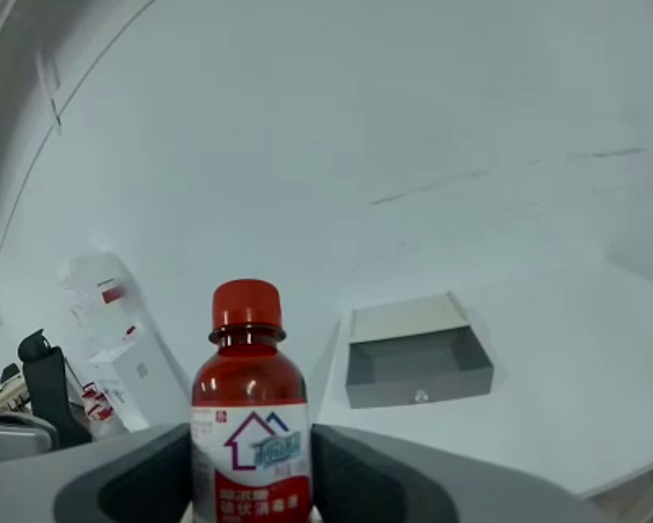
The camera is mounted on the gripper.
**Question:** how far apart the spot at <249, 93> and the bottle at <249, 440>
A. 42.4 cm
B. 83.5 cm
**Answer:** B

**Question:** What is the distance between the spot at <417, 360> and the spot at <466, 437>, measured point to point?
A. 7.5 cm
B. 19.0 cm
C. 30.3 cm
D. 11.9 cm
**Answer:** B

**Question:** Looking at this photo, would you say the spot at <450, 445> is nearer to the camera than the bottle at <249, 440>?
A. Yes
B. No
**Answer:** B

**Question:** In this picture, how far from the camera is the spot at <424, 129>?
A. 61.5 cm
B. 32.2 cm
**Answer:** A

